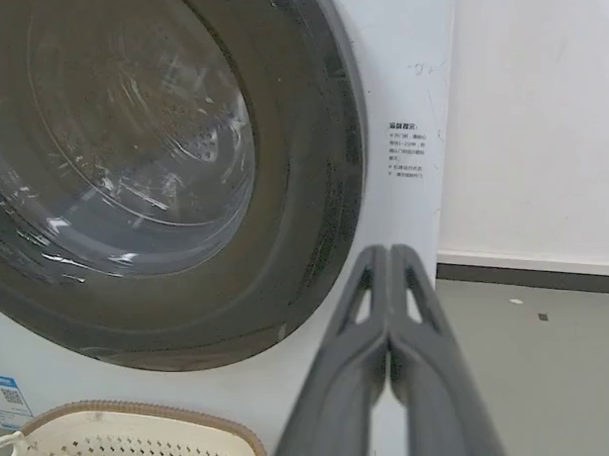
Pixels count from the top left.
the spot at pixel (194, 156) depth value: 52 cm
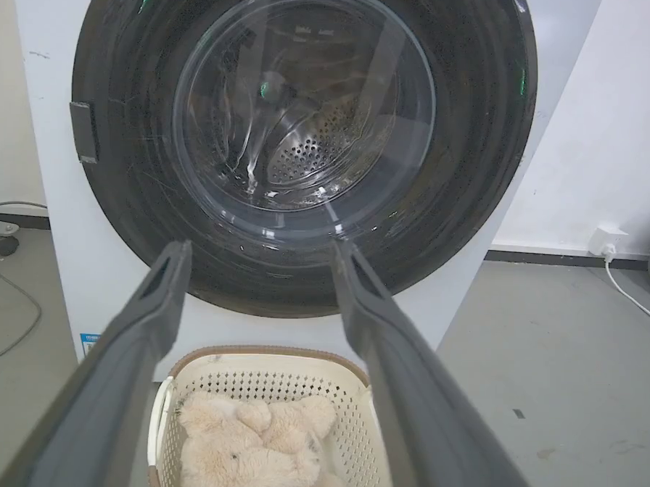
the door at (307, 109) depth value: 47 cm
